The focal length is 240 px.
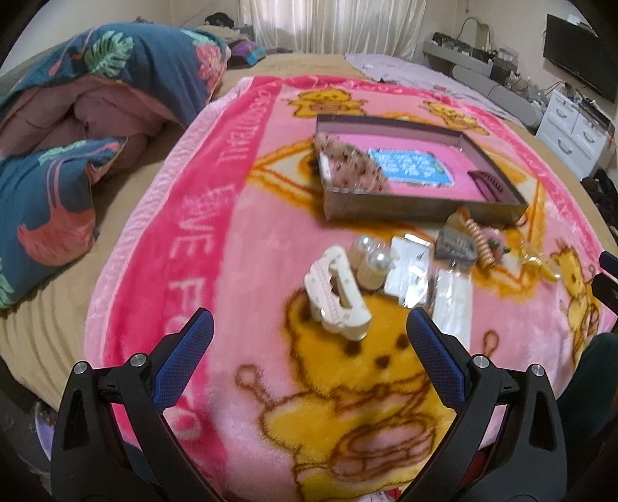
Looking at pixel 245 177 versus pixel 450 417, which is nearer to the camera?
pixel 450 417

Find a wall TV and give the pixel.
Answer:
(579, 73)

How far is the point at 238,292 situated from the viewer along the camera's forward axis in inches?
7.72

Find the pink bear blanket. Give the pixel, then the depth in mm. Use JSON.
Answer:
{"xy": [239, 278], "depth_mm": 206}

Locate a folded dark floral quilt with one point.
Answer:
[95, 127]

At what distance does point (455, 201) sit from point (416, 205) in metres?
0.049

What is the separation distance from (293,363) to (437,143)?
0.452 meters

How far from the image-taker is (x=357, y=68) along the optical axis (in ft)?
2.807

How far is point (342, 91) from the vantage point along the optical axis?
55.8 centimetres

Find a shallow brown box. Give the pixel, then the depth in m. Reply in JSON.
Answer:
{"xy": [421, 210], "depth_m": 0.235}

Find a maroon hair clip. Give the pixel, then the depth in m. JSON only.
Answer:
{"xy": [489, 184], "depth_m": 0.276}

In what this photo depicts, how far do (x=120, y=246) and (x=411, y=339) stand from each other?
299 millimetres

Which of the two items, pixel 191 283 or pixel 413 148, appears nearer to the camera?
pixel 191 283

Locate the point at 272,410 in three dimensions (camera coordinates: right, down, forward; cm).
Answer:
(-2.5, 11.6, 13.8)

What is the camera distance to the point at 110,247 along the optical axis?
24.7 centimetres

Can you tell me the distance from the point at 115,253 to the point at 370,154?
1.229 ft

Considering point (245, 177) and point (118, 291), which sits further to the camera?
point (245, 177)

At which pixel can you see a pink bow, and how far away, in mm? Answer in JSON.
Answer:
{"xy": [350, 165], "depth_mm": 233}

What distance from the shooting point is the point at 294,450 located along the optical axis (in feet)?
0.402

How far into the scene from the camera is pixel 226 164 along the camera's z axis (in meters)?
0.332

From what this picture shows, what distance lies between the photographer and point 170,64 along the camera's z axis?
279 millimetres

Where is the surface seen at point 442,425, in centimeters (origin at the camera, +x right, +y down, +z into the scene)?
(10.6, 14.3, 12.6)

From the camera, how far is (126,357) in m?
0.144
